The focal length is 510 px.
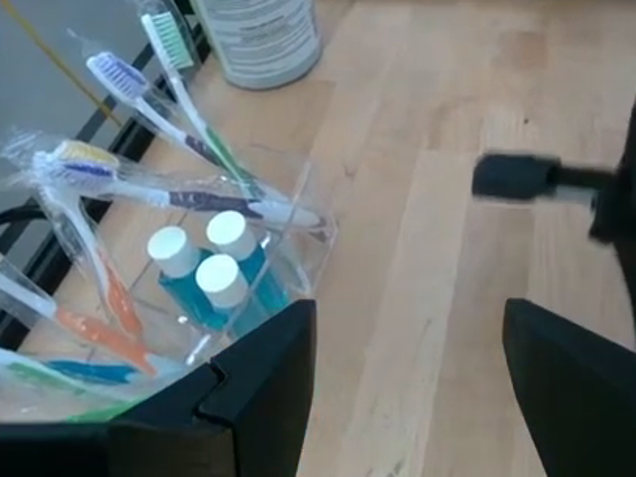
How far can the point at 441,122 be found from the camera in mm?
420

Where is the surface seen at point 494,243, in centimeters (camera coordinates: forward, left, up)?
(34.5, -12.4, -0.4)

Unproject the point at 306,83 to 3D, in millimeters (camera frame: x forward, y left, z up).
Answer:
(484, 11, 149)

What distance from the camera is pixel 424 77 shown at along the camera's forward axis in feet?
1.49

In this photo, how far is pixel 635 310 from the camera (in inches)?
8.50

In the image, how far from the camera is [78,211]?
0.27 m

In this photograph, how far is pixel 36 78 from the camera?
7.082 feet

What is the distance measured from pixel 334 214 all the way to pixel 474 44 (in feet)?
0.75

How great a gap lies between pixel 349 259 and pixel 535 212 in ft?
0.45

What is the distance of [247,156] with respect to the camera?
44.5 centimetres

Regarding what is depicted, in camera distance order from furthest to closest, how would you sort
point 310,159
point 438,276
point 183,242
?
1. point 310,159
2. point 438,276
3. point 183,242

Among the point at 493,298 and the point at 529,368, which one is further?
the point at 493,298

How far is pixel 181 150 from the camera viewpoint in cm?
46.6

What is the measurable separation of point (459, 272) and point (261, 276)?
13.8cm

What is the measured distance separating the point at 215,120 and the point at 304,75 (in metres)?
0.10

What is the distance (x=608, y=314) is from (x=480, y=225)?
0.10m

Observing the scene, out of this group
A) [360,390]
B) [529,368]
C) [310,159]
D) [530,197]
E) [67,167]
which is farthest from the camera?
[310,159]

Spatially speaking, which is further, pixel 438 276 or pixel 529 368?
pixel 438 276

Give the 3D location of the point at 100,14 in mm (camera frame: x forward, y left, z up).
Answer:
(2344, 982, 1015)

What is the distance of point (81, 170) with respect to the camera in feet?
0.81

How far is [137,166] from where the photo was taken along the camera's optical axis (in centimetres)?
46.6

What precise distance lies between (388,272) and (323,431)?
113 millimetres
